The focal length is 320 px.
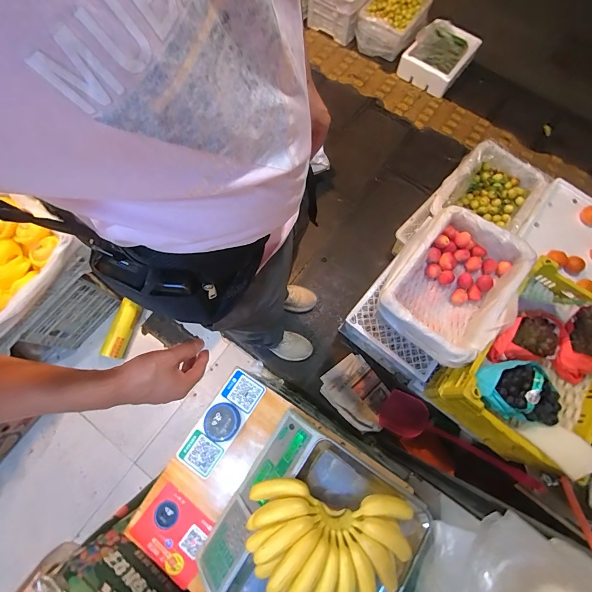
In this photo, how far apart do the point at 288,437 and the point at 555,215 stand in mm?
1143

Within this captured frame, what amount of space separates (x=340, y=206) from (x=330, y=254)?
301mm

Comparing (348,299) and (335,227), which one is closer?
(348,299)

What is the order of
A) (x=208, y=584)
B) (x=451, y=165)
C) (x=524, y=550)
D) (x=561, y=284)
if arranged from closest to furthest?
(x=524, y=550), (x=208, y=584), (x=561, y=284), (x=451, y=165)

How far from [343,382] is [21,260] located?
1194 mm

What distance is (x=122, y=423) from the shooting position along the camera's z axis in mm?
1374

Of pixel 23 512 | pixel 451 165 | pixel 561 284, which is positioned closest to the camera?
pixel 561 284

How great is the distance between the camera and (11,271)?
1.07 m

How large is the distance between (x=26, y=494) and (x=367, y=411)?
4.467ft

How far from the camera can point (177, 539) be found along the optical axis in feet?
2.25

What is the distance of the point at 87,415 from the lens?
137.2 centimetres

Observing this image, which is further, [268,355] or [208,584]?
[268,355]

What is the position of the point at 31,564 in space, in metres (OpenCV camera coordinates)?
(-0.958, 0.974, 1.239)

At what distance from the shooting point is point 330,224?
1.62 meters

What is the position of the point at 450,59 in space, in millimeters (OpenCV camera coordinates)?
(897, -1367, 1798)

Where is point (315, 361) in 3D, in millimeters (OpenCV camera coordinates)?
(85, 273, 1359)

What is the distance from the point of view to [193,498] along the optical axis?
2.321ft

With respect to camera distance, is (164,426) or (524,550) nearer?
(524,550)

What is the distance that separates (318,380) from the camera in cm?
132.7

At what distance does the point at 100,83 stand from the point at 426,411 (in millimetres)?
1301

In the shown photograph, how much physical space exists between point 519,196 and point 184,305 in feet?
4.08

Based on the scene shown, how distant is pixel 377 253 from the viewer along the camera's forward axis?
1512 mm

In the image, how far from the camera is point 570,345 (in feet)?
2.54
